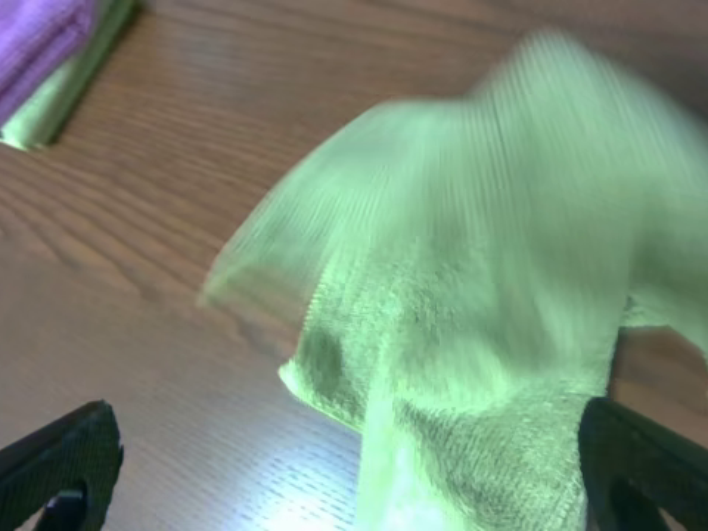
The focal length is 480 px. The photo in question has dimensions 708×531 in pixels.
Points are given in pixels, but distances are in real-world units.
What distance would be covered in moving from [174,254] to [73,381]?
113 millimetres

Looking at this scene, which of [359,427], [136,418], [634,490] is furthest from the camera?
[136,418]

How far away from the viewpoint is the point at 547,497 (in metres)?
0.196

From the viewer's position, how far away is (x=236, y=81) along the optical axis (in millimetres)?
317

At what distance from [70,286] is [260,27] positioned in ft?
0.741

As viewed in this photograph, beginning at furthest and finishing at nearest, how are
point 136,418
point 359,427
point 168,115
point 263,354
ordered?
point 168,115 > point 136,418 > point 263,354 > point 359,427

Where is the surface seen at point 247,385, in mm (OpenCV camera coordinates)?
(-60, 67, 267)

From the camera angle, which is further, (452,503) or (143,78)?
(143,78)

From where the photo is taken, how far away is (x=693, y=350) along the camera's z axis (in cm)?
19.5

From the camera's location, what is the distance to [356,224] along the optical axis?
0.849 feet

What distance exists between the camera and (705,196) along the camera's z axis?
0.198 m

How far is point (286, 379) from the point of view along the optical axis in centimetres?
25.5

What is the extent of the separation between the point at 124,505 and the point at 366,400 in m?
0.169

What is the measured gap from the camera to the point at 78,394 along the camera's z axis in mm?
311

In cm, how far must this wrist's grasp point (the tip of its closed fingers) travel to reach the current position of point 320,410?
15.8

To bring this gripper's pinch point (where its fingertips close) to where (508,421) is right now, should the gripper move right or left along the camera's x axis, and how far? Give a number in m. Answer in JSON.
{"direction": "right", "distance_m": 0.069}

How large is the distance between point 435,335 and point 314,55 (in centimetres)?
19.2

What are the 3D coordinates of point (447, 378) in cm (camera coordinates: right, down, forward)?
(4.1, 5.0, 21.4)

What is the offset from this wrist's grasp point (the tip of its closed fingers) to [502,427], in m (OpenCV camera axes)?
(0.067, 0.035, 0.113)

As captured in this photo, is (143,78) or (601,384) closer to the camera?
(601,384)

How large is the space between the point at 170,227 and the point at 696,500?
30.4 cm

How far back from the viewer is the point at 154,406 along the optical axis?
28.7cm

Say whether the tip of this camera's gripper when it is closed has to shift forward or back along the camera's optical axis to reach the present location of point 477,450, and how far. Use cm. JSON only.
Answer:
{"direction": "forward", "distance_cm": 11.4}

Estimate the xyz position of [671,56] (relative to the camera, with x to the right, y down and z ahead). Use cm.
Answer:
(14.6, -9.6, 22.2)

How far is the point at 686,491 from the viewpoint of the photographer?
0.211ft

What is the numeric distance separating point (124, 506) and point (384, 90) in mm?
289
